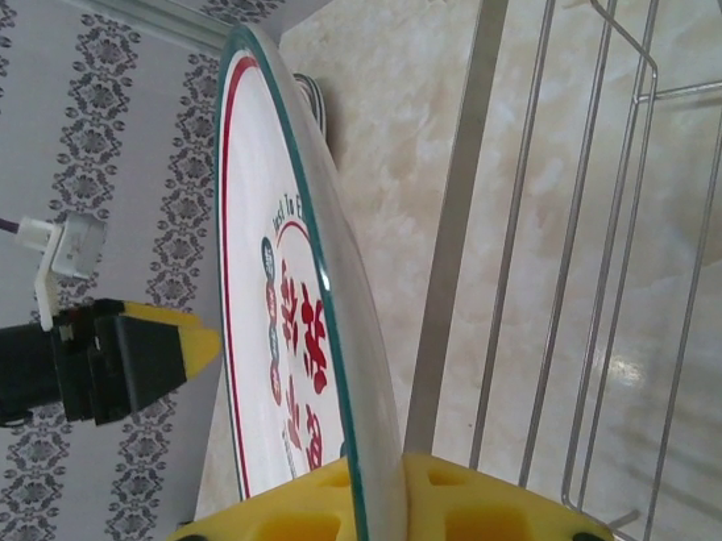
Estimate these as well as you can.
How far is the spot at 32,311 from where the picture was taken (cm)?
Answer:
67.3 centimeters or so.
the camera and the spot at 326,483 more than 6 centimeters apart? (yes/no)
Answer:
Yes
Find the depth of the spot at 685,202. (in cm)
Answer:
23.6 centimeters from the camera.
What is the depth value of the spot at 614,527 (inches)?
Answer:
Estimated at 9.4 inches.
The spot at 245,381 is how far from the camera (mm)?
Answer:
About 206 millimeters from the camera.
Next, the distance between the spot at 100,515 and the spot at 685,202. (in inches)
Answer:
Close to 32.3 inches.
